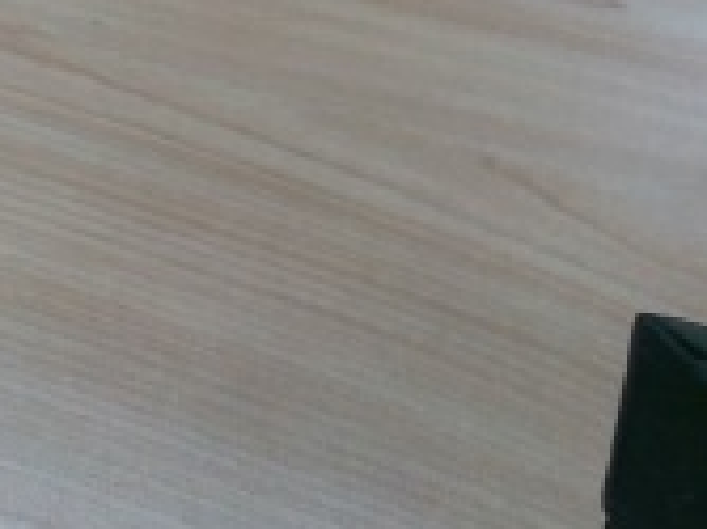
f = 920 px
Query: Depth of the surface at [679, 493] from the viewer?
a: 0.09m
b: 0.17m
Result: a
Query: Find the depth of the surface at [141, 277].
a: 0.07m
b: 0.11m
c: 0.17m
Result: c
Query: How do the surface at [175, 484] and the surface at [548, 408] compare, which is closer to the camera?
a: the surface at [548, 408]
b: the surface at [175, 484]
Result: b
Query: Who is nearer to the camera, the surface at [615, 391] or the surface at [205, 446]?
a: the surface at [205, 446]
b: the surface at [615, 391]
Result: a
Query: Could you estimate how far the surface at [31, 196] is from the camera?
a: 0.18m
b: 0.10m
Result: a
Query: How far from the surface at [205, 446] is the surface at [615, 391]?
a: 0.05m
b: 0.08m
c: 0.03m
d: 0.02m
Result: b
